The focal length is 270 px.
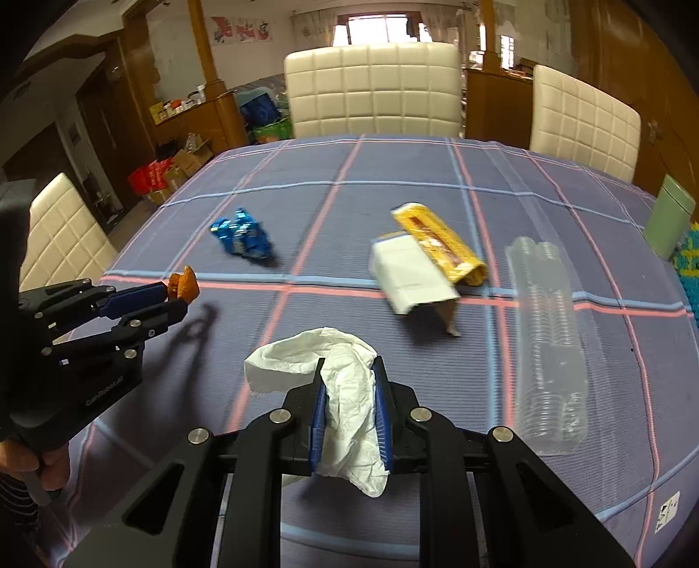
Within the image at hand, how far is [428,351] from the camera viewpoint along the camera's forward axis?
0.159m

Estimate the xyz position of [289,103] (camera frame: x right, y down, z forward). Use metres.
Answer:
(-0.140, -0.456, 0.503)

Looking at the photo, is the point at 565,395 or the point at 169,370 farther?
the point at 169,370

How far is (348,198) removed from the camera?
0.281m

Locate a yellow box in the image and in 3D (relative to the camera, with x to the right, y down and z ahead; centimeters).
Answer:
[441,245], at (6.5, -3.7, 18.1)

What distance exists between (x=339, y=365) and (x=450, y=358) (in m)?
0.083

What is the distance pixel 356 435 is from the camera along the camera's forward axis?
88 mm

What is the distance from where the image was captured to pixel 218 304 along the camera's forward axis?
0.204m

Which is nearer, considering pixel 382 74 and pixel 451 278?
pixel 451 278

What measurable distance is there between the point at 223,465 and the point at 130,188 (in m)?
3.670

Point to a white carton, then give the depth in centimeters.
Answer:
(410, 275), 15.5 centimeters

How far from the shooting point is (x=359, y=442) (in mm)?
87

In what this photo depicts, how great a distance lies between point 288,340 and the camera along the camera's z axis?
0.121m

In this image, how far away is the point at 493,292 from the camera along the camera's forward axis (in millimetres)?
181

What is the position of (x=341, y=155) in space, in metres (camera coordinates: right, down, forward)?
(-0.012, -0.216, 0.370)

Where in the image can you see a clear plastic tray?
[546,345]

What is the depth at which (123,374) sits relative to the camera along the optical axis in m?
0.089

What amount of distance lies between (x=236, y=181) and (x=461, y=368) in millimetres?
393

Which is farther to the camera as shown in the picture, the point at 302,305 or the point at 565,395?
the point at 302,305

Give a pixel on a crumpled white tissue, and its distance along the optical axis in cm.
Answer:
[345, 389], 9.7 cm

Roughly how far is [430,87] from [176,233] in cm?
55.3
